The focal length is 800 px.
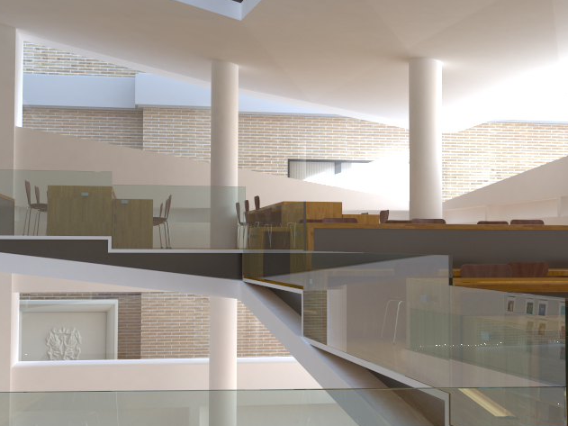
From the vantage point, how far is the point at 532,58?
9.91 meters

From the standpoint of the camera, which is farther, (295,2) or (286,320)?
(295,2)

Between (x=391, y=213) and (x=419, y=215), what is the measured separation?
15.0 feet

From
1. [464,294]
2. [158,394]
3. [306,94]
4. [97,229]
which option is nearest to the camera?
[158,394]

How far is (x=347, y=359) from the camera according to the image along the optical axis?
6570 mm

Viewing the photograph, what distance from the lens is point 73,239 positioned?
9.33m

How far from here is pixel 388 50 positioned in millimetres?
10392

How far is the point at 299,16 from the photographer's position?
9.27 metres

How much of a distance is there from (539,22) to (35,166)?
28.6ft

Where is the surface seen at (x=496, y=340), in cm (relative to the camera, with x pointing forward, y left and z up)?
(399, -105, -63)

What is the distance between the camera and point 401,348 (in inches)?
201

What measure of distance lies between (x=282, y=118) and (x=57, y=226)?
6.27m

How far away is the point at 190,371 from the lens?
13.9 m

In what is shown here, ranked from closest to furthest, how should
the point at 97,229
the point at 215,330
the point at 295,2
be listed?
the point at 295,2, the point at 97,229, the point at 215,330

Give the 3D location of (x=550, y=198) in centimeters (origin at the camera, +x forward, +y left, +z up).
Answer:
(1098, -362, 20)

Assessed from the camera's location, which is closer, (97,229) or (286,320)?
(286,320)

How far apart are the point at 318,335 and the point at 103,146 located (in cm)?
813

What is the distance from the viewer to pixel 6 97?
44.1ft

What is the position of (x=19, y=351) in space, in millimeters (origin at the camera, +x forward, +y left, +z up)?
(13659, 4572, -2395)

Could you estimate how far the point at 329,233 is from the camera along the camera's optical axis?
23.9 feet

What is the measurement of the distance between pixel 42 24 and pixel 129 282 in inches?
215

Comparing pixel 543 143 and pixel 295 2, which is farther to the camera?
pixel 543 143

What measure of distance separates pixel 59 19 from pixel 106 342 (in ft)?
18.2
